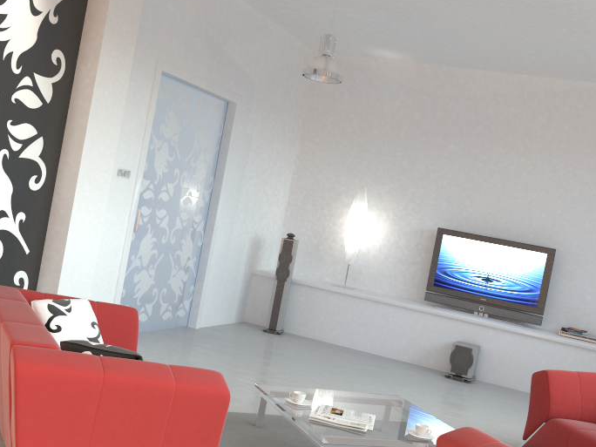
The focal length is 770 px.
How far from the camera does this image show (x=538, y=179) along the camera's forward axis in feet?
28.8

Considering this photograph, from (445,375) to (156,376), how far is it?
5408 millimetres

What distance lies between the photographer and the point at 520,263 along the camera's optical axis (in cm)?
857

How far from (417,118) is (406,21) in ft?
6.34

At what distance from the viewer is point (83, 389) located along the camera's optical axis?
3.13 m

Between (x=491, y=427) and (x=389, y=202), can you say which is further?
(x=389, y=202)

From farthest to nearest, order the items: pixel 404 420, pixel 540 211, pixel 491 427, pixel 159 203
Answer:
1. pixel 540 211
2. pixel 159 203
3. pixel 491 427
4. pixel 404 420

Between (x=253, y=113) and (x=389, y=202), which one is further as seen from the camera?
(x=389, y=202)

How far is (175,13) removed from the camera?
710cm

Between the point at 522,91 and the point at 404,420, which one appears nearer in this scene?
the point at 404,420

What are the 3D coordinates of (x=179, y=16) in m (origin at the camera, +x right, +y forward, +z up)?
(-1.08, 7.15, 1.89)

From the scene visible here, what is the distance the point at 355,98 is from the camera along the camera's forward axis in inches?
383

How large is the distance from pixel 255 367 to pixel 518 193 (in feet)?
12.6

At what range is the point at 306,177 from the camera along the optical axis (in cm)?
993

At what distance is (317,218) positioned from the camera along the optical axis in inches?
387

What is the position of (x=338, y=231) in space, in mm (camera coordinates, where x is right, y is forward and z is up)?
(512, 9713, -99)

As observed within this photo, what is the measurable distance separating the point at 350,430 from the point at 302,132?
609 cm

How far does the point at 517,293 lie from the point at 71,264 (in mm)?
4919

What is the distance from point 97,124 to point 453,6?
325 centimetres

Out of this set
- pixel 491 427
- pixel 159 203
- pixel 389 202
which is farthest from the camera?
pixel 389 202

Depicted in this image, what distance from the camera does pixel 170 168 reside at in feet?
25.0

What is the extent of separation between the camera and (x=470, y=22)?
7222mm

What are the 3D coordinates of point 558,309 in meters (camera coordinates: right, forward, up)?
(2.96, 8.61, -0.98)
